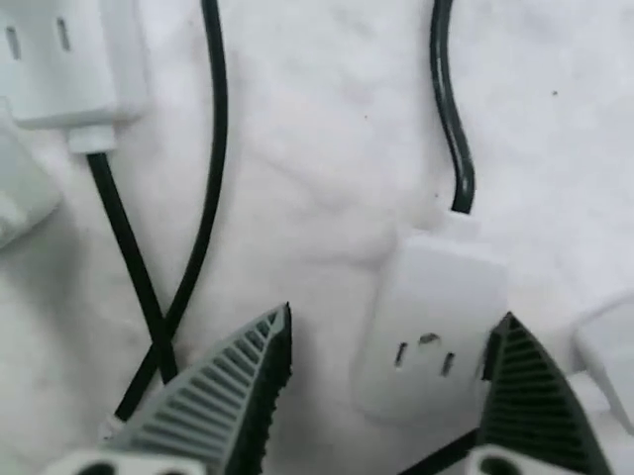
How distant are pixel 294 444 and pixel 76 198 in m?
0.104

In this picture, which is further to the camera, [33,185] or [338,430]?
[338,430]

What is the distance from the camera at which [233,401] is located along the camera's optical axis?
0.091 meters

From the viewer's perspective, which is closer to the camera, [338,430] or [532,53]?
[532,53]

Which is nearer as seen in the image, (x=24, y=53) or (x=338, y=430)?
(x=24, y=53)

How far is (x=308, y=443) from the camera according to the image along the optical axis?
0.484 ft

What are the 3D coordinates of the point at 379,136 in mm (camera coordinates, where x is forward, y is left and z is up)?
(122, -17, 28)

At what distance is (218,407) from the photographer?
0.291 feet

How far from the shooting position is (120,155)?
130 millimetres

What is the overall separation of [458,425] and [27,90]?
5.99 inches

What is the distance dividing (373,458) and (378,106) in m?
0.111

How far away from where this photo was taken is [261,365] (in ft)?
0.334

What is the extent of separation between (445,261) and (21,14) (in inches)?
4.64

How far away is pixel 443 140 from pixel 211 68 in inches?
2.56

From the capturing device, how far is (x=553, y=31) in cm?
11.3

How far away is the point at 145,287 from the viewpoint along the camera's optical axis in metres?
0.132

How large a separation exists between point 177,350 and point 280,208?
0.058 meters

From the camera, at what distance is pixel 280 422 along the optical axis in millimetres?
146

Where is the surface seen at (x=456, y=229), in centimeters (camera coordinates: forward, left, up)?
(11.8, -3.6, 0.3)

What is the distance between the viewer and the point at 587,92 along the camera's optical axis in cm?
11.5

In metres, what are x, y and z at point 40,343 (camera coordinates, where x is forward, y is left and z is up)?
(0.147, 0.091, -0.034)
